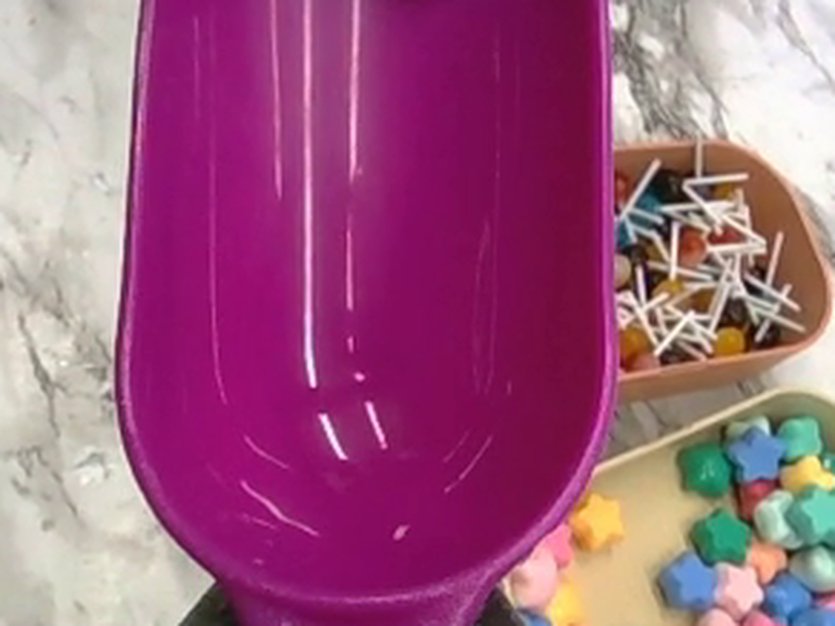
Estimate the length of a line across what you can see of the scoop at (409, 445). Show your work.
Physical span: about 5.2 cm
Edges: (127, 445), (598, 445)
Span in pixels = 598 - 127 = 471 px
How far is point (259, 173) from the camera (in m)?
0.150
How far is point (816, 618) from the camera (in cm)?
43.8
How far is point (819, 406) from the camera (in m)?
0.464
